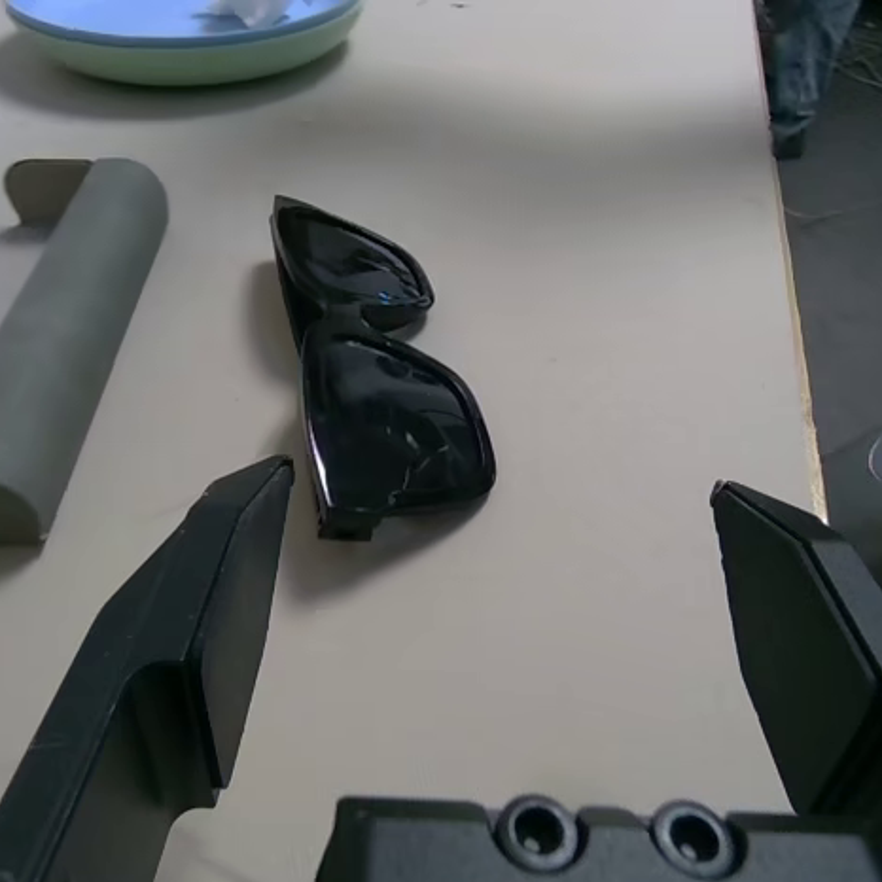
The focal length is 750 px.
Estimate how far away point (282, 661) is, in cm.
16.9
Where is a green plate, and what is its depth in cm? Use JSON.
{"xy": [190, 69], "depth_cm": 36.1}
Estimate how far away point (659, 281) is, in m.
0.277
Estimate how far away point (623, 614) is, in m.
0.180
